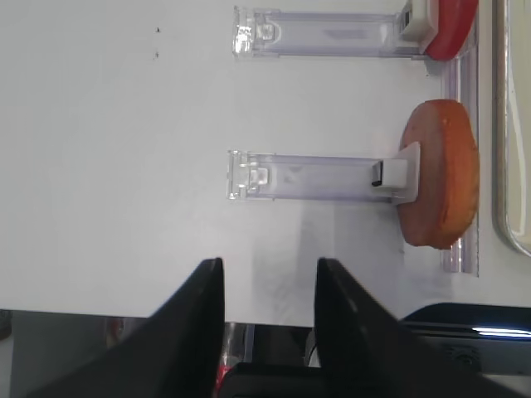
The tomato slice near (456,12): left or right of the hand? right
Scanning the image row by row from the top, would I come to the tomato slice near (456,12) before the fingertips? yes
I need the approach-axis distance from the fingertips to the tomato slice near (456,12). 16.7cm
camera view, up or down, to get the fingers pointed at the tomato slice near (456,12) up
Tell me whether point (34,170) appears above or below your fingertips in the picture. above
